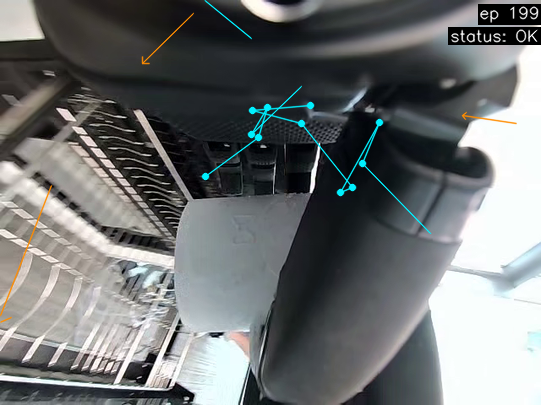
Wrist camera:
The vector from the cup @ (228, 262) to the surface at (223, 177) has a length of 3 inches.
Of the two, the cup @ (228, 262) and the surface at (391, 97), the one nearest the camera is the surface at (391, 97).
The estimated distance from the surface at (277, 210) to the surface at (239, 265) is 1 inch.
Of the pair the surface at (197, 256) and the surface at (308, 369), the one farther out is the surface at (197, 256).
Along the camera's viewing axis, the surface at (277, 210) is 4 inches out.
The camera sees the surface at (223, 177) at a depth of 6 inches.
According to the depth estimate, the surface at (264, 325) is 4 inches from the camera.
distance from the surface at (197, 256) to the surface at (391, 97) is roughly 3 inches
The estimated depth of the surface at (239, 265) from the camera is 4 inches.
